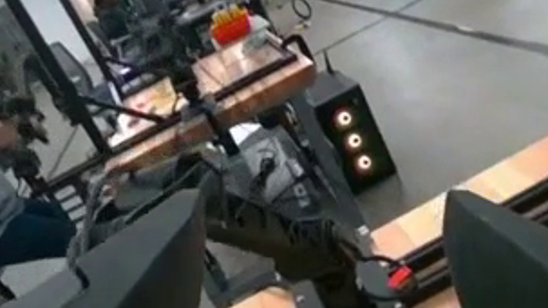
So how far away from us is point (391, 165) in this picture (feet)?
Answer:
9.0 feet
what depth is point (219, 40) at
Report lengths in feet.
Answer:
7.4 feet
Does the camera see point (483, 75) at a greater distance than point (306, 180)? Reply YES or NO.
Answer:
YES
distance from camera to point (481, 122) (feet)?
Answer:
9.0 feet
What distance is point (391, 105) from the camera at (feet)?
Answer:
11.1 feet
